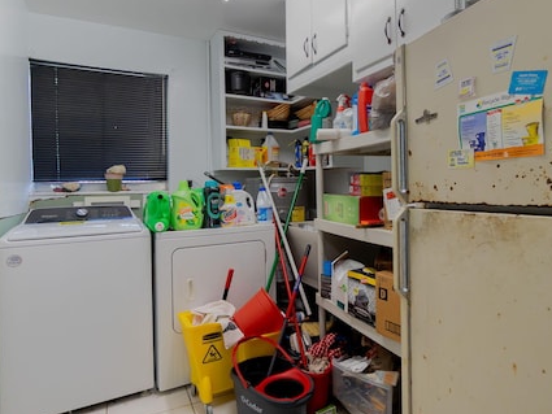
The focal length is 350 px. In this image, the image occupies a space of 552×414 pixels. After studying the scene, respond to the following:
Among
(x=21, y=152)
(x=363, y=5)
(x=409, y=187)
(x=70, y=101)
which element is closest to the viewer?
(x=409, y=187)

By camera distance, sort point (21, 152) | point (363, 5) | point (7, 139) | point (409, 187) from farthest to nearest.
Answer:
point (21, 152), point (7, 139), point (363, 5), point (409, 187)

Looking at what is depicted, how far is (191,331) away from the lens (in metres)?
1.94

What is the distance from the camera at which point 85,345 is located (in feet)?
6.48

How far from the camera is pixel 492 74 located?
80cm

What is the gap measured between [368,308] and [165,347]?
4.00 feet

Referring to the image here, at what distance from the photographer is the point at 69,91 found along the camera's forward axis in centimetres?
318

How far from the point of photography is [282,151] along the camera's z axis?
3.67 meters

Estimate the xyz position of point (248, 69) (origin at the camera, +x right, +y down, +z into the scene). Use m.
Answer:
(-0.24, -1.32, 3.32)

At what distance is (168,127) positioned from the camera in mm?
3471

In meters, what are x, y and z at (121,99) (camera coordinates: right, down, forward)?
(-1.41, -1.01, 3.36)

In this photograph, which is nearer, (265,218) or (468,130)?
(468,130)

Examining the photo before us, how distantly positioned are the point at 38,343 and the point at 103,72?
93.9 inches

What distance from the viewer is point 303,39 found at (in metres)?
2.39

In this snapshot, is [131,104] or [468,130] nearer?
[468,130]

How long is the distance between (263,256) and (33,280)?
1.22 metres

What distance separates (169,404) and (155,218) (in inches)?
40.5

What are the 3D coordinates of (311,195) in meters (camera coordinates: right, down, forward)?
(0.34, -0.11, 3.24)

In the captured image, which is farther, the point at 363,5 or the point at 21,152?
the point at 21,152

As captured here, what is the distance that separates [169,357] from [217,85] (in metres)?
2.32

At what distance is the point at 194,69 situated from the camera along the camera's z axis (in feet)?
11.5

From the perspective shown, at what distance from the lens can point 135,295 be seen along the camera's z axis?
2.07 metres

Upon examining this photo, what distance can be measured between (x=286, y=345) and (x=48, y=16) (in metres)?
3.23
